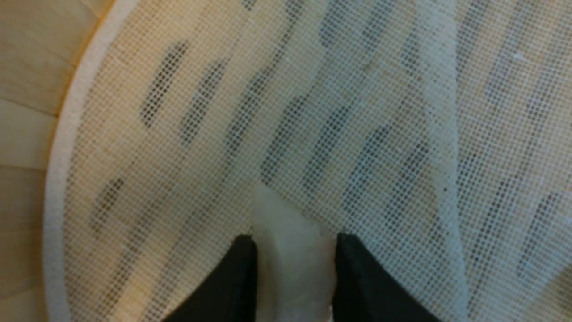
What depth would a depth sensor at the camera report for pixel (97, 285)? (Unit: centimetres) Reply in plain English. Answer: Roughly 11.6 centimetres from the viewpoint.
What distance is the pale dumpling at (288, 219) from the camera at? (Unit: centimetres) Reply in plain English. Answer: The camera is 11.6 centimetres from the pale dumpling at (288, 219).
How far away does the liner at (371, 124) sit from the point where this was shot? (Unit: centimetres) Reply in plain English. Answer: Somewhere near 12.2 centimetres.
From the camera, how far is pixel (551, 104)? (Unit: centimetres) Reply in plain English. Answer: 12.2 centimetres or so.
